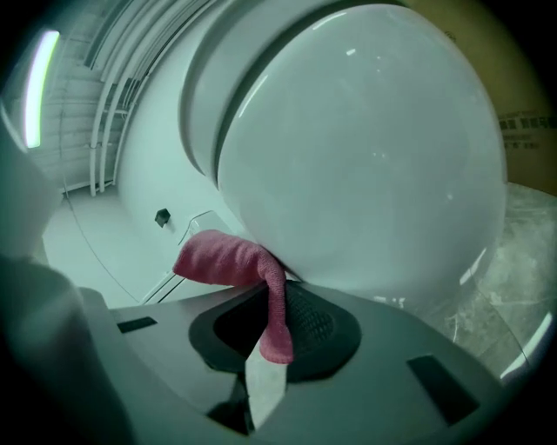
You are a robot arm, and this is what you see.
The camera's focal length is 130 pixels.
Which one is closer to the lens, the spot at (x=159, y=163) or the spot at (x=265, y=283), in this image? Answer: spot at (x=265, y=283)
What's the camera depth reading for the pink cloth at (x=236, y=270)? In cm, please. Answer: 10.0
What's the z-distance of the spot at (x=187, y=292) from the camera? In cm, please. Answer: 42.5
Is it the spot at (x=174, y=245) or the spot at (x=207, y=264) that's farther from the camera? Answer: spot at (x=174, y=245)
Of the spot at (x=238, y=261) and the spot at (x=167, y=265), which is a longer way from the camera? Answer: spot at (x=167, y=265)
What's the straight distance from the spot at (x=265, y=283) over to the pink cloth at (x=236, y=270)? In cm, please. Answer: 2.6
